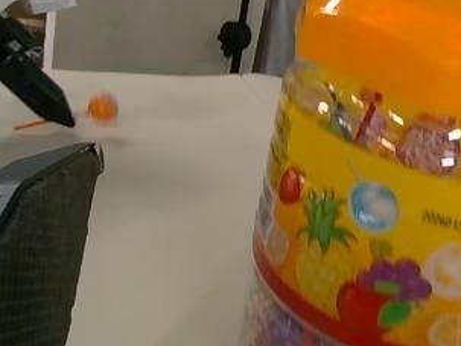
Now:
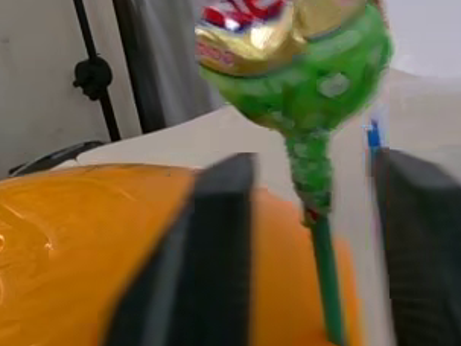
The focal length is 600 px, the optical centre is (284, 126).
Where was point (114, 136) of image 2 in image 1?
hidden
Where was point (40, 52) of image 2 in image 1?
[200, 3]
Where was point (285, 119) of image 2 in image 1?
moved
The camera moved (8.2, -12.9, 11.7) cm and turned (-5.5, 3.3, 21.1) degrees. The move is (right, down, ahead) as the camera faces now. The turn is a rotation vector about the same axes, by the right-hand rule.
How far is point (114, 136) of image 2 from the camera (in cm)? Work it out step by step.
In image 1: hidden, so can't triangulate
Depth by eye ≈ 102.5 cm
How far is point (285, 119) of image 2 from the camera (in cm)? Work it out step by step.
In image 1: it moved, so can't triangulate
Depth by eye ≈ 9.6 cm
